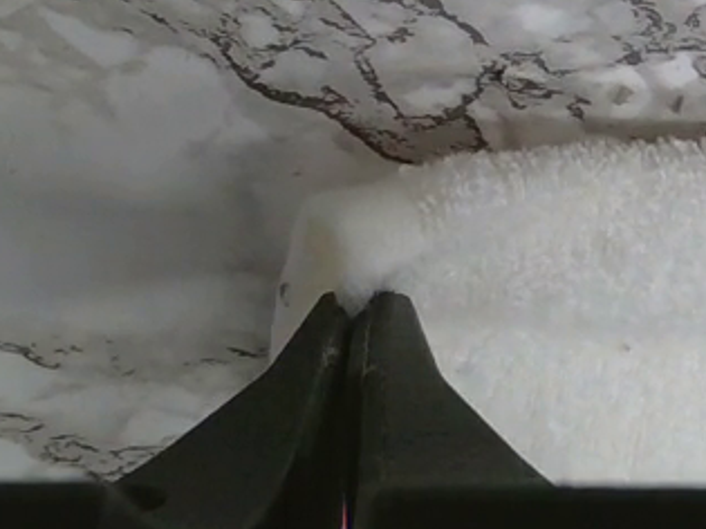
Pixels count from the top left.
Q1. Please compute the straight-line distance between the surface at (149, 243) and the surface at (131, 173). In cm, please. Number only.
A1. 1.2

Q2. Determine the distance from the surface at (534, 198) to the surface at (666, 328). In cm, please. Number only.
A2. 4.4

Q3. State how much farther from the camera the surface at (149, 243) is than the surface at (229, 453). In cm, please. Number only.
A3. 7.0

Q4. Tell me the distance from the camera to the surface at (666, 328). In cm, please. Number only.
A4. 18.9

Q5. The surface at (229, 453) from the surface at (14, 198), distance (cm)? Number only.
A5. 7.7

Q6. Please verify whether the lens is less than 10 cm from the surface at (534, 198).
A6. no

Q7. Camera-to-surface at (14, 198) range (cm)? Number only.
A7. 14.7

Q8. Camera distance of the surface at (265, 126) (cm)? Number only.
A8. 15.2

